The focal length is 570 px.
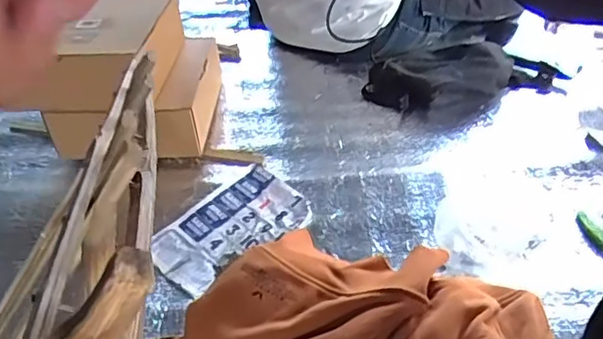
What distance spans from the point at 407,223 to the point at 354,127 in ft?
0.865

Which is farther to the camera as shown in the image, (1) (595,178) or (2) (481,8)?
(2) (481,8)

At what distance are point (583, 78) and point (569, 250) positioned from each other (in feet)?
1.368

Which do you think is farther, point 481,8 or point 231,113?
point 481,8

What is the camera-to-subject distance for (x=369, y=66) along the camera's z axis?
1.155m

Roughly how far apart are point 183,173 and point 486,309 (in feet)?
2.008

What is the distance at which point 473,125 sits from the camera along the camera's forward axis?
102.7cm

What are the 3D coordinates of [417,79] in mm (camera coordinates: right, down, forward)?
(217, -169, 1069)

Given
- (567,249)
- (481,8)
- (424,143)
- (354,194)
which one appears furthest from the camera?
(481,8)

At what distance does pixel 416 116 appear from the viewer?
3.406ft

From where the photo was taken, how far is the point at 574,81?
106.7 centimetres

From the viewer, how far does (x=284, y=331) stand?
52.7 centimetres

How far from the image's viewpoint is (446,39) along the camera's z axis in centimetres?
124.7

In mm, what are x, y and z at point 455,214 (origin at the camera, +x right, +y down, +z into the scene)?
(223, 66, 831)

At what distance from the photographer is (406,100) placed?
3.467 ft

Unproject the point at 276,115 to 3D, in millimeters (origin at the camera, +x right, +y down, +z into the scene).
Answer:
(-49, -103, 1102)

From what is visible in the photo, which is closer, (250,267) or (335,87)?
(250,267)

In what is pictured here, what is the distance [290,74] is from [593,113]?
576 millimetres

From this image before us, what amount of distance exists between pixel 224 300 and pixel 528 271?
0.426m

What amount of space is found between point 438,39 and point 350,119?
317mm

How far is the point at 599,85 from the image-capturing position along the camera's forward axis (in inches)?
41.48

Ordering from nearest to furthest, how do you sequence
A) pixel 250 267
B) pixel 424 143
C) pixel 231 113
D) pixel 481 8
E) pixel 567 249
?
pixel 250 267 < pixel 567 249 < pixel 424 143 < pixel 231 113 < pixel 481 8

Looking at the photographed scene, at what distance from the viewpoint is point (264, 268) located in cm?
58.3
